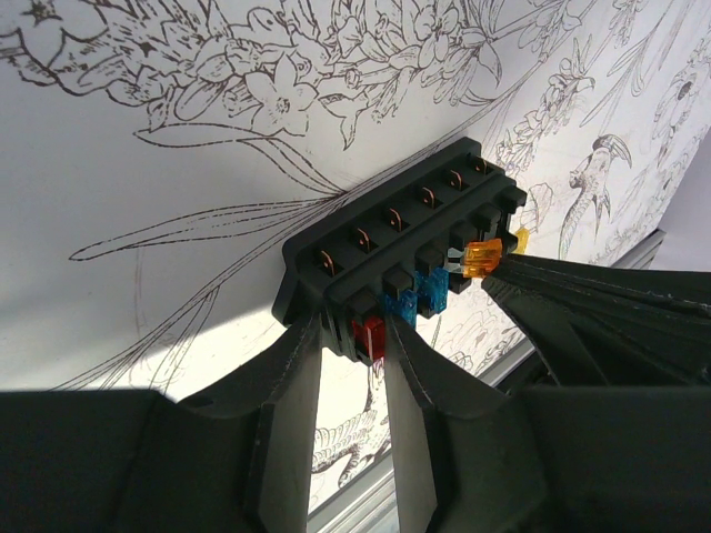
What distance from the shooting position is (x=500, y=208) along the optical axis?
0.558 feet

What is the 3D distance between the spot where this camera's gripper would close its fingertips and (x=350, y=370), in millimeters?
70

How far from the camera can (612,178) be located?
33.8cm

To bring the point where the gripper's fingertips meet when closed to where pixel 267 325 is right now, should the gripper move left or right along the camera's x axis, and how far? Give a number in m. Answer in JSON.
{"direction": "left", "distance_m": 0.026}

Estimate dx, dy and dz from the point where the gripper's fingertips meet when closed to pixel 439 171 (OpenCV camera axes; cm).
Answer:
(3.8, -5.5, 1.6)

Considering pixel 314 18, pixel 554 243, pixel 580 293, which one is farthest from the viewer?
pixel 554 243

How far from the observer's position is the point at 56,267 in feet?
0.33

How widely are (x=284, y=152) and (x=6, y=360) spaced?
0.283 ft

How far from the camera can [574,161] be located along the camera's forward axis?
271 millimetres

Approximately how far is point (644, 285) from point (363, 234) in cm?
8.5

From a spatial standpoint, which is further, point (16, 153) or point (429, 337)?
point (429, 337)

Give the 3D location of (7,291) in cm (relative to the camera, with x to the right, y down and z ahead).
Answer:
(-7.7, 0.5, 9.5)

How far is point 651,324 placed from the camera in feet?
0.38

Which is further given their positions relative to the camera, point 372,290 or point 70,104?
point 372,290

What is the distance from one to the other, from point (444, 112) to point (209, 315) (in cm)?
11.2

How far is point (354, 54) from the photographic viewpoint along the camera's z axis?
0.409ft

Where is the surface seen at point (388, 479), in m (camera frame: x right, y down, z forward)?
(0.024, 0.160, 0.328)

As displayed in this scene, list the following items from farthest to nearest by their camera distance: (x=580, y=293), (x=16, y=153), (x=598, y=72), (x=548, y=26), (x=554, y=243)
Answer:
(x=554, y=243) → (x=598, y=72) → (x=548, y=26) → (x=580, y=293) → (x=16, y=153)

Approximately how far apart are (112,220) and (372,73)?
0.08 metres

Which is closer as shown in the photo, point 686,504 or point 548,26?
point 686,504

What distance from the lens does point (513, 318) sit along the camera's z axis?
0.16 metres

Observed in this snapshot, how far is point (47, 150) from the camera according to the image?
0.285 feet

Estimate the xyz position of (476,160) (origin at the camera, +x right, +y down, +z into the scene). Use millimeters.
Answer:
(48, -43, 172)

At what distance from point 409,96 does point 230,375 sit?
0.11 metres

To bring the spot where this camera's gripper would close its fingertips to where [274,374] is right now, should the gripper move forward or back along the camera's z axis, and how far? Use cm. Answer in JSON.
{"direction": "back", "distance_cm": 6.1}

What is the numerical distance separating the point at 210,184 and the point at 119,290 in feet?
0.12

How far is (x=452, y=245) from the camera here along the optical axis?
15.9cm
